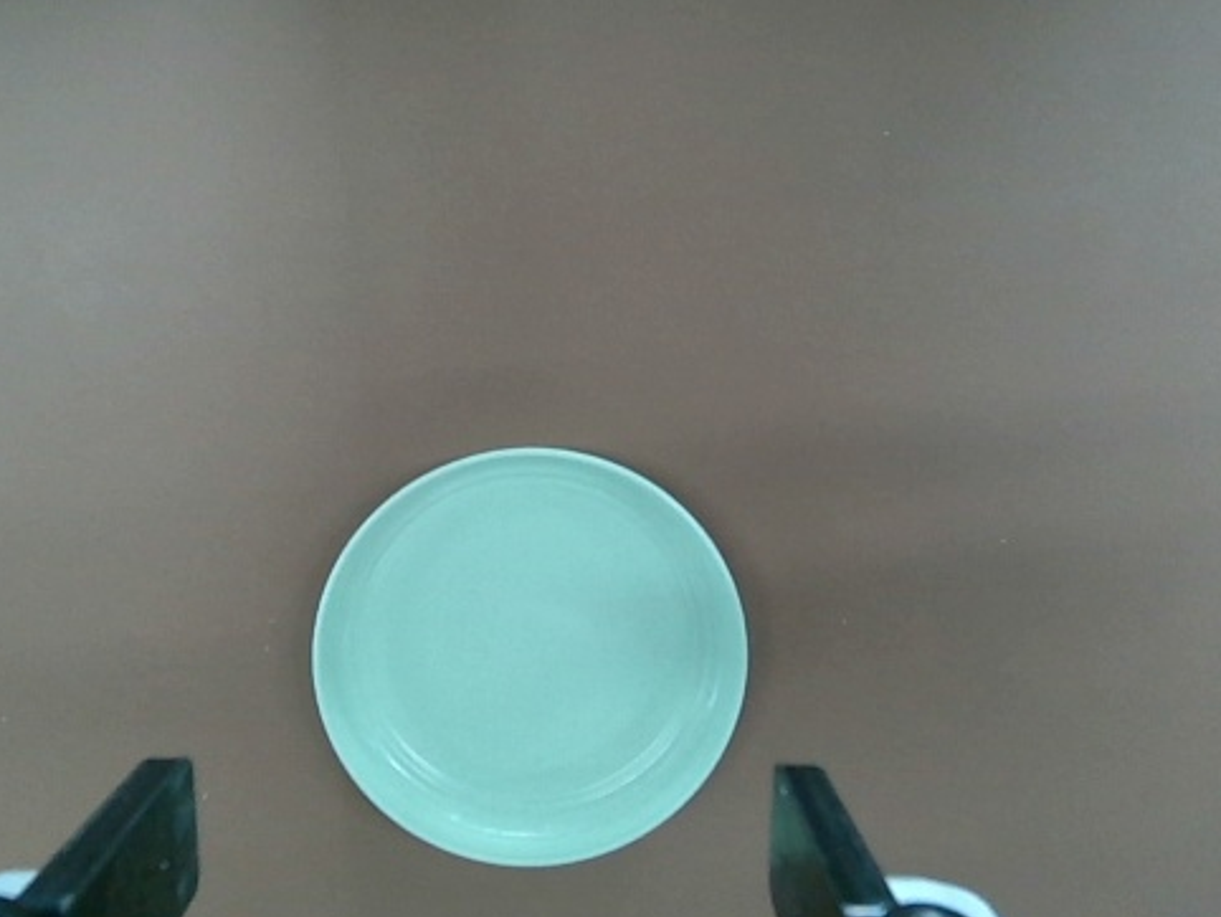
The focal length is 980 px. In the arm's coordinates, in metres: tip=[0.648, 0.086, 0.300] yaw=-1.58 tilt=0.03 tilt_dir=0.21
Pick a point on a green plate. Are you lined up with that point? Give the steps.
Green plate: at (533, 652)
Where the gripper would land: (534, 504)
Gap right in the picture ≈ -0.002 m
Gap up in the picture ≈ -0.072 m
Picture right, in the arm's axes = (cos(yaw), sin(yaw)) = (cos(-1.58), sin(-1.58)) = (-0.009, -1.000)
Picture up, in the arm's axes = (-sin(yaw), cos(yaw)) = (1.000, -0.009)
Move = gap right · picture right + gap up · picture up = -0.002 · (-0.009, -1.000) + (-0.072) · (1.000, -0.009) = (-0.072, 0.003) m
Target = tip + move = (0.648, 0.086) + (-0.072, 0.003) = (0.576, 0.089) m
Distance to move = √((-0.072)² + 0.003²) = 0.072 m
Lined up (within 0.02 m)? 0.072 ≥ 0.02, so no
